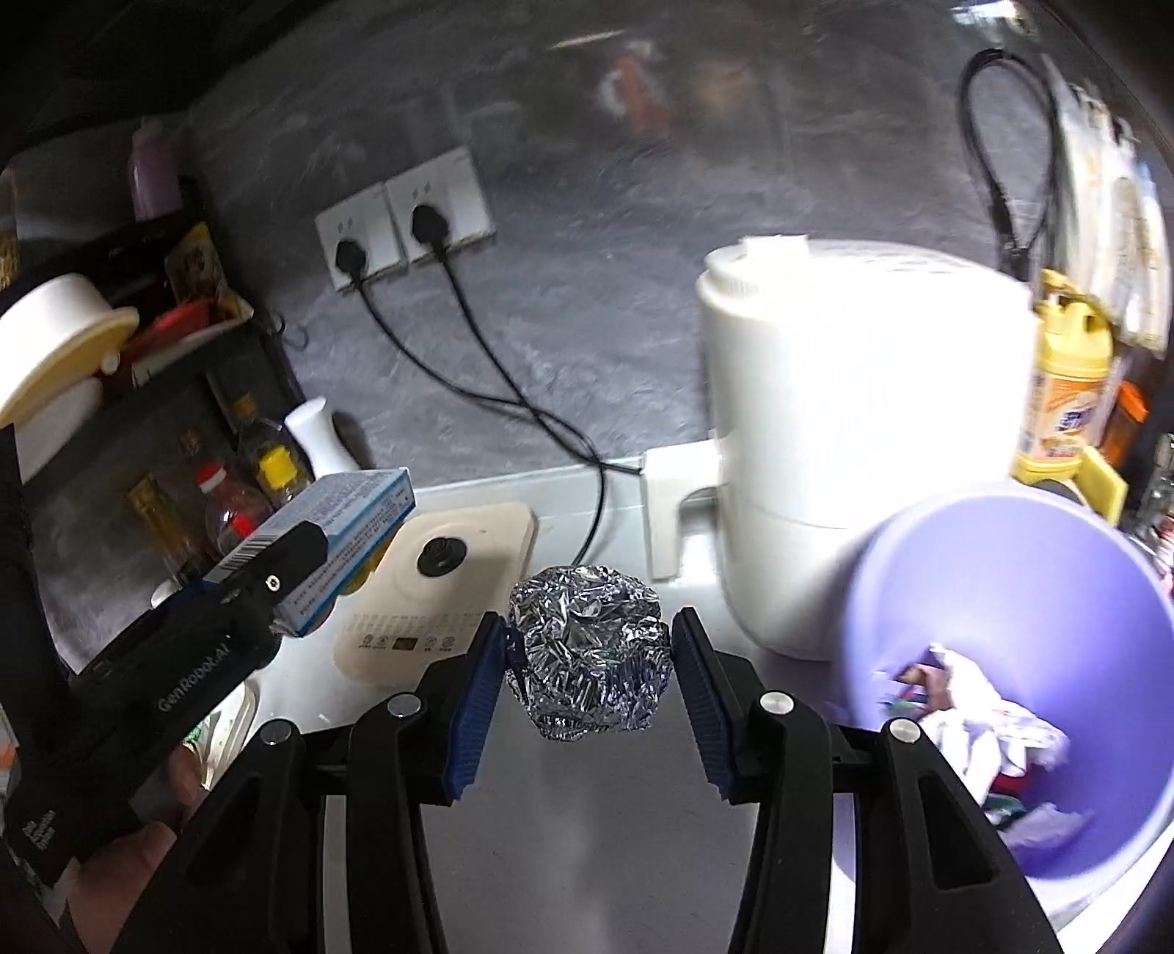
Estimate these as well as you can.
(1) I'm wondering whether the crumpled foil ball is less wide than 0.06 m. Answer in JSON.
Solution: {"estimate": true}
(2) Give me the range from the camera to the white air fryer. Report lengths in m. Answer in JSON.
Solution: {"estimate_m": 0.181}
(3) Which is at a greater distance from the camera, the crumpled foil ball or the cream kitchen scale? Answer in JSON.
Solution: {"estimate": "cream kitchen scale"}
